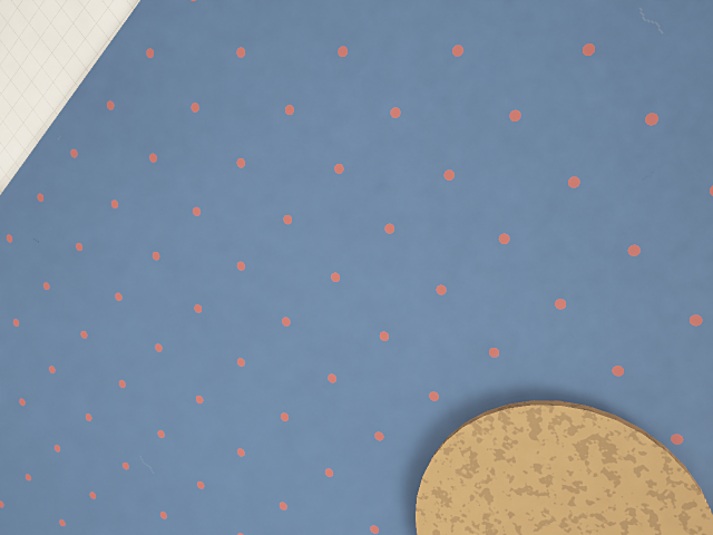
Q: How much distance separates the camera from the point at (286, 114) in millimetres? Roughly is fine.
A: 219 mm
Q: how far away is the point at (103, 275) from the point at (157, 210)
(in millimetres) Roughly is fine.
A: 41 mm
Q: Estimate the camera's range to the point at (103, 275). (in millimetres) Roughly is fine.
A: 261 mm
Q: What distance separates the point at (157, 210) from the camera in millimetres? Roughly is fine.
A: 245 mm
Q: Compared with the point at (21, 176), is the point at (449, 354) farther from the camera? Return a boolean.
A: false
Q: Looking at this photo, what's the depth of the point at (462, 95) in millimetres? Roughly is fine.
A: 198 mm
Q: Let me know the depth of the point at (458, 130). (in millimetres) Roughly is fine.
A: 200 mm
